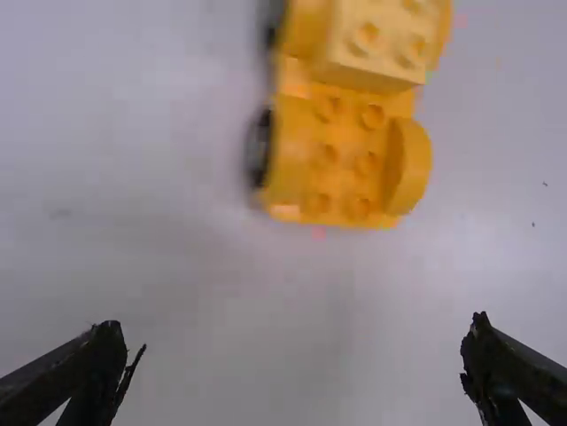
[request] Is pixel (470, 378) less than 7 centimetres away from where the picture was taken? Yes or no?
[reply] no
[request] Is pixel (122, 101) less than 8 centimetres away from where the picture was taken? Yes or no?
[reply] no
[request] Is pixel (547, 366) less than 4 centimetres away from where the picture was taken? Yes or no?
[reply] no
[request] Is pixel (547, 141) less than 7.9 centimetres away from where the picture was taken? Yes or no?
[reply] no
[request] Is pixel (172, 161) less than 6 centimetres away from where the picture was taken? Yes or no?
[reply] no
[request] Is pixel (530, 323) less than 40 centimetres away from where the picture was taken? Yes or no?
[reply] yes
